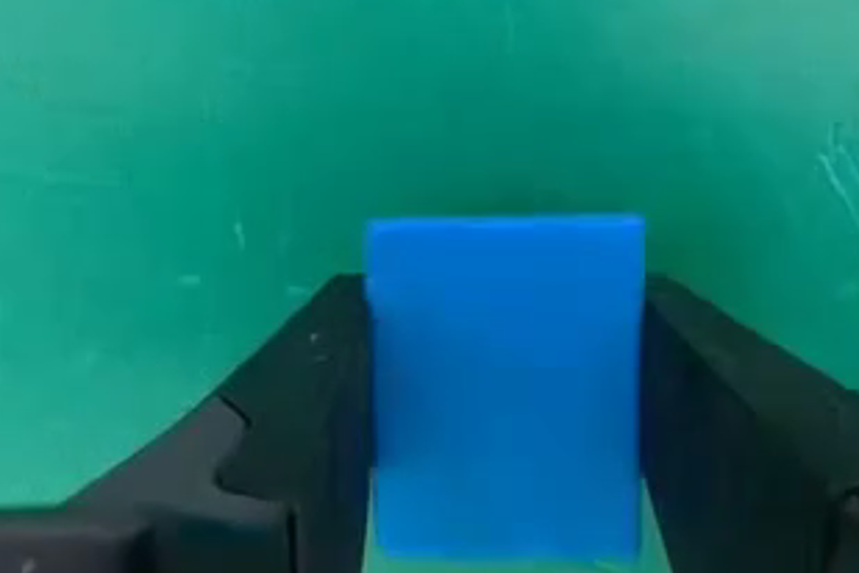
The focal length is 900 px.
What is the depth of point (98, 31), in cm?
11.1
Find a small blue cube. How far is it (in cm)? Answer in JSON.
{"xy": [504, 362], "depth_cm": 9.4}
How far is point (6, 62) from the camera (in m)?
0.113
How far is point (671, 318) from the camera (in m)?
0.088
